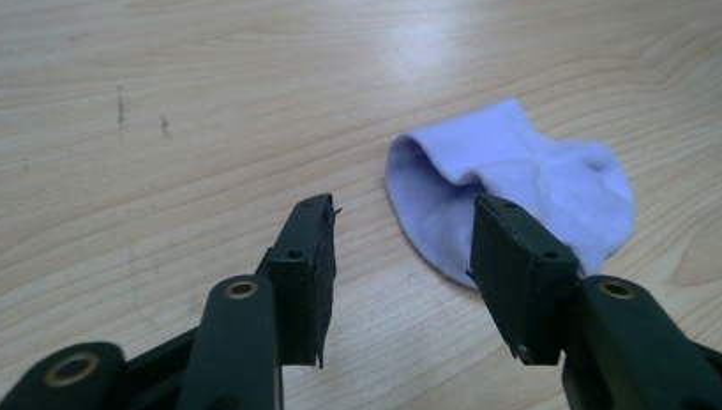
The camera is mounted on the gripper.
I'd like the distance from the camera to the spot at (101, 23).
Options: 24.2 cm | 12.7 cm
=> 24.2 cm
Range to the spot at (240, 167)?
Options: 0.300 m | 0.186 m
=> 0.186 m
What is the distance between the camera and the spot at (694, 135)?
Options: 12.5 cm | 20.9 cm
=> 20.9 cm
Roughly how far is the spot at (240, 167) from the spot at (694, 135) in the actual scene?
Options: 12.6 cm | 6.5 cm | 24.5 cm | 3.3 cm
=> 24.5 cm
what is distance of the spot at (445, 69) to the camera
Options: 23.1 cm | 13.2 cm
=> 23.1 cm
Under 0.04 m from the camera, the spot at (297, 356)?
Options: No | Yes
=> No
